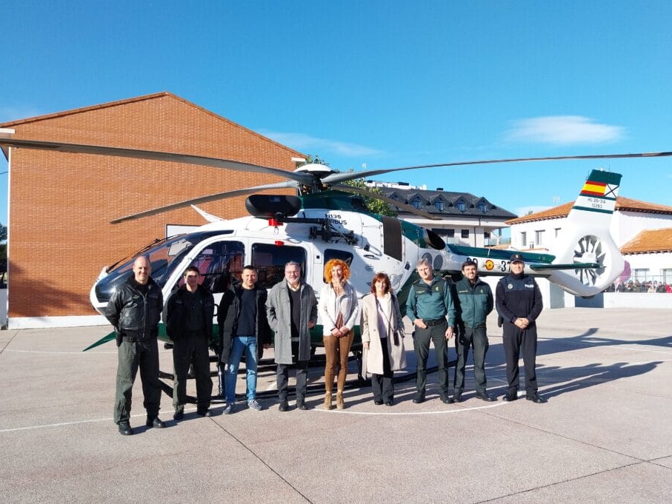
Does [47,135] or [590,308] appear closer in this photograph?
[47,135]

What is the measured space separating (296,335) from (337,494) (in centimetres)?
262

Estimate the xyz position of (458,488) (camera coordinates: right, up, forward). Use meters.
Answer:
(0.90, -1.73, 3.83)

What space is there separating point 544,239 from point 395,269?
3961cm

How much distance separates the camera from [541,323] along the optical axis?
18939 millimetres

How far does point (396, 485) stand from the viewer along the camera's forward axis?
153 inches

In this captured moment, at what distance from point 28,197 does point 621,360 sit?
19691 millimetres

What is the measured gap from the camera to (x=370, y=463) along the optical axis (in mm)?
4380

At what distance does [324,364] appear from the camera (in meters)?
8.84

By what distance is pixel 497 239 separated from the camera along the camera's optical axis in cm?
6546

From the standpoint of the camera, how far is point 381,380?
21.4 ft

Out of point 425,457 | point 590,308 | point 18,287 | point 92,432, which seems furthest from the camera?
point 590,308

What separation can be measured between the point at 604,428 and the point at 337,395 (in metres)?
2.89

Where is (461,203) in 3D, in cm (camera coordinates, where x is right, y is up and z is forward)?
(1493, 582, 6255)

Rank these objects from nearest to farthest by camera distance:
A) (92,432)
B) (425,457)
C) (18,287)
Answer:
(425,457)
(92,432)
(18,287)

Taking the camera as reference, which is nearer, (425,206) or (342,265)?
(342,265)

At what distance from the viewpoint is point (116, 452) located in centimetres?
474

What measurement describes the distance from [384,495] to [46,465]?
9.33ft

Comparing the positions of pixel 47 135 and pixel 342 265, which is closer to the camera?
pixel 342 265

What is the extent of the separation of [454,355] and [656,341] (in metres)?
6.10

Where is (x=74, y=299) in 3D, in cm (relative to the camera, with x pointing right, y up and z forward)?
(-971, -177, 1990)

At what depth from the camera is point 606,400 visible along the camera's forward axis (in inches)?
256

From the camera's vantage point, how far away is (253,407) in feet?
20.2
